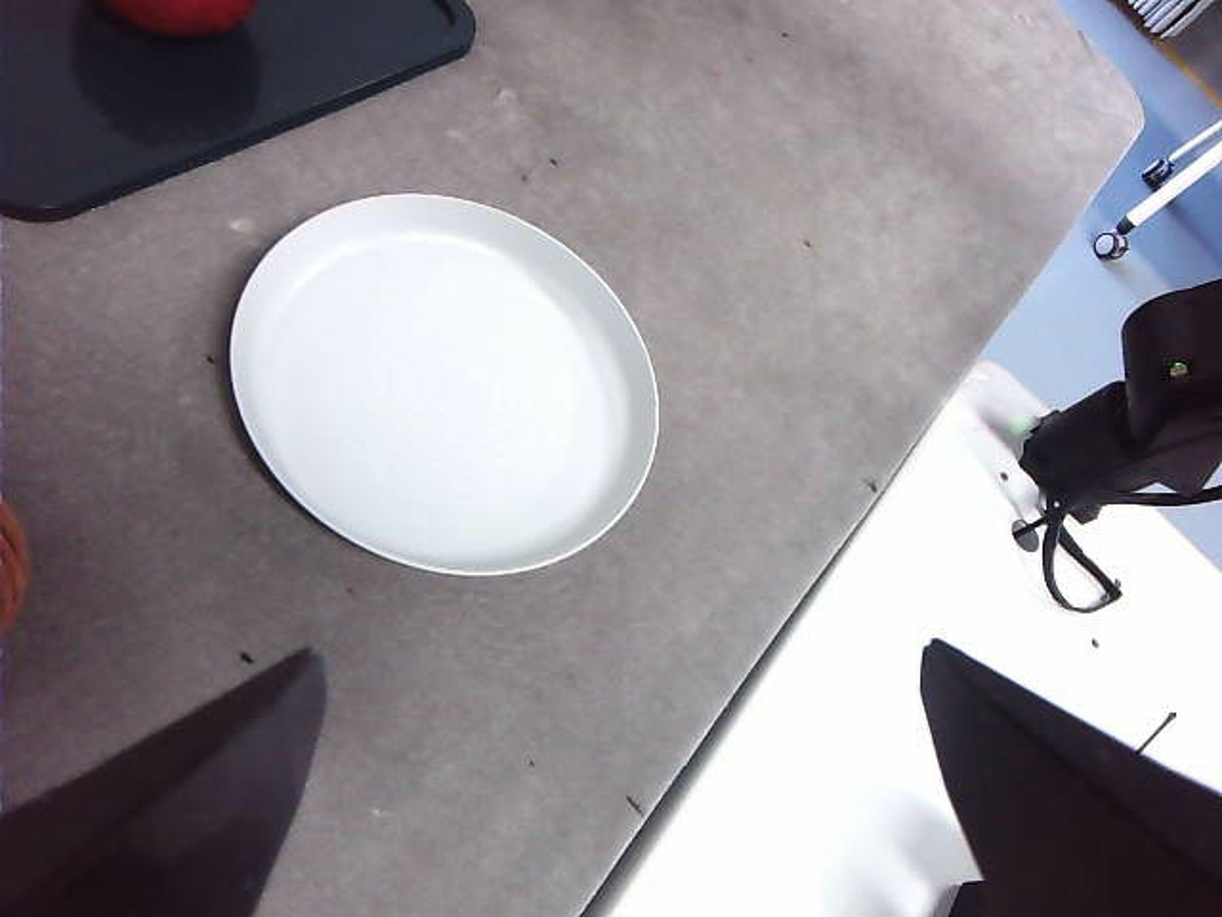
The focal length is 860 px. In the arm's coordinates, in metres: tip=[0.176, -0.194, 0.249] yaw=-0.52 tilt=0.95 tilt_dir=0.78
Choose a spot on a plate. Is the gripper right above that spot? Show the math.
Plate: at (445, 383)
Where the gripper would land: (399, 859)
Error right in the image ≈ -0.008 m (measured in the arm's xy plane; from this camera angle, the point appears right of the landing spot)
Error up in the image ≈ 0.193 m
Image right, in the arm's axes = (cos(yaw), sin(yaw)) = (cos(-0.52), sin(-0.52)) = (0.868, -0.497)
Image up, in the arm's axes = (-sin(yaw), cos(yaw)) = (0.497, 0.868)
Move = error right · image right + error up · image up = -0.008 · (0.868, -0.497) + 0.193 · (0.497, 0.868) = (0.089, 0.172) m
New position = tip + move = (0.176, -0.194) + (0.089, 0.172) = (0.265, -0.022) m
Length of the move = √(0.089² + 0.172²) = 0.194 m
Lined up (within 0.02 m)? 0.194 ≥ 0.02, so no
